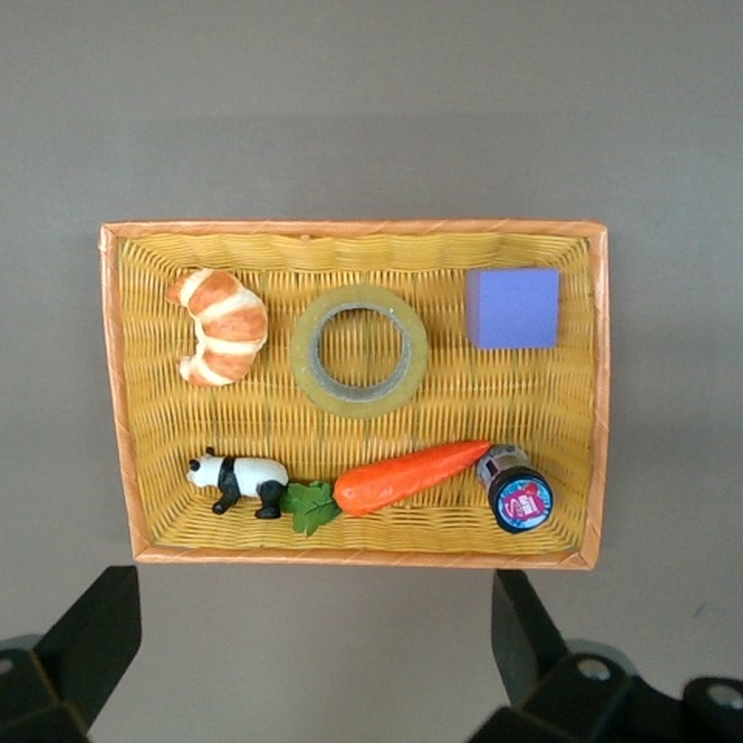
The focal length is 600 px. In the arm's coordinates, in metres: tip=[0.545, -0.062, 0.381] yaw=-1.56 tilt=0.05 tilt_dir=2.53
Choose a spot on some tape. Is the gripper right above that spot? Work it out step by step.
Tape: pixel (339, 398)
Where the gripper would land: (353, 400)
Error right in the image ≈ -0.012 m
Error up in the image ≈ 0.001 m
Image right, in the arm's axes = (cos(yaw), sin(yaw)) = (cos(-1.56), sin(-1.56)) = (0.011, -1.000)
Image up, in the arm's axes = (-sin(yaw), cos(yaw)) = (1.000, 0.011)
Move = error right · image right + error up · image up = -0.012 · (0.011, -1.000) + 0.001 · (1.000, 0.011) = (0.001, 0.012) m
New position = tip + move = (0.545, -0.062) + (0.001, 0.012) = (0.546, -0.050) m
Length of the move = √(0.001² + 0.012²) = 0.012 m
Lined up (within 0.02 m)? 0.012 < 0.02, so yes
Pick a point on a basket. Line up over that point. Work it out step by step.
Basket: pixel (539, 401)
Where the gripper would land: (353, 400)
Error right in the image ≈ 0.163 m
Error up in the image ≈ -0.012 m
Image right, in the arm's axes = (cos(yaw), sin(yaw)) = (cos(-1.56), sin(-1.56)) = (0.011, -1.000)
Image up, in the arm's axes = (-sin(yaw), cos(yaw)) = (1.000, 0.011)
Move = error right · image right + error up · image up = 0.163 · (0.011, -1.000) + (-0.012) · (1.000, 0.011) = (-0.010, -0.163) m
New position = tip + move = (0.545, -0.062) + (-0.010, -0.163) = (0.535, -0.225) m
Length of the move = √((-0.010)² + (-0.163)²) = 0.163 m
Lined up already (within 0.02 m)? 0.163 ≥ 0.02, so no
